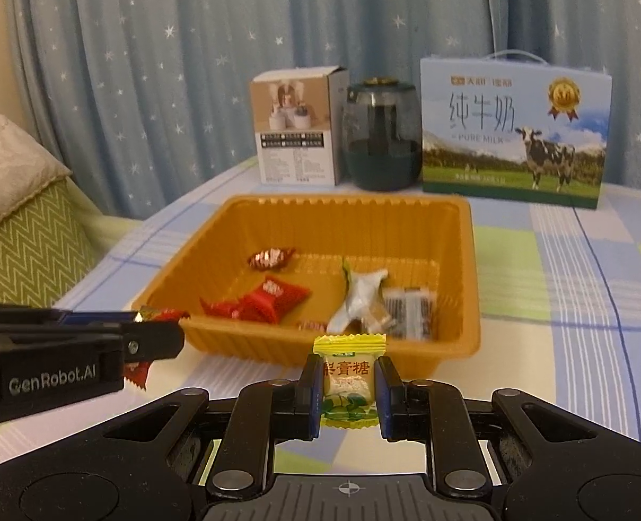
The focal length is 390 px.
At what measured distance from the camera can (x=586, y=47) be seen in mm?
516

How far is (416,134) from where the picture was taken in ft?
1.833

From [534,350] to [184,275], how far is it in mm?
328

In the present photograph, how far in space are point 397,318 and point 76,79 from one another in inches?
51.45

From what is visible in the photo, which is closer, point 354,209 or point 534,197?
point 354,209

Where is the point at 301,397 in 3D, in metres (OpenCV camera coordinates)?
(-0.005, 0.034, 0.096)

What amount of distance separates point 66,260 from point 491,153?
1.115 m

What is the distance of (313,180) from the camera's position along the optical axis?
0.651 m

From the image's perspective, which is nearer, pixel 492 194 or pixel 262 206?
pixel 262 206

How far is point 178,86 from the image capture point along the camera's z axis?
0.896 meters

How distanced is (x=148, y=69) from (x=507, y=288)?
105.8 centimetres

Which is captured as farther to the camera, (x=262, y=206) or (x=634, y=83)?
(x=634, y=83)

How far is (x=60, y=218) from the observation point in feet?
3.281

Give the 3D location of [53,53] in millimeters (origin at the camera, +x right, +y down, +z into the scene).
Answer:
(-915, -698, 979)

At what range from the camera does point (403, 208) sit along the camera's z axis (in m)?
0.407

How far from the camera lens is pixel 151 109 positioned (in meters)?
1.028

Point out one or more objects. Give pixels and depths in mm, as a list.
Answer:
- yellow-and-white wrapped candy [350, 381]: 138 mm

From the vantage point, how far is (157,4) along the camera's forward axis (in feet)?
2.586
